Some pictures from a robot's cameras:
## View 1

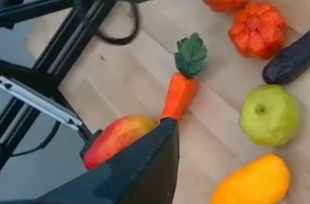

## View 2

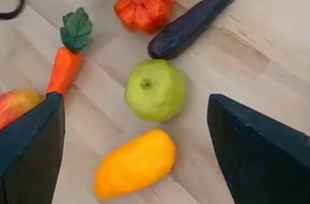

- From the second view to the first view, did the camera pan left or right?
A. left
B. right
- A
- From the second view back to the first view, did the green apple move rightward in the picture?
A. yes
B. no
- A
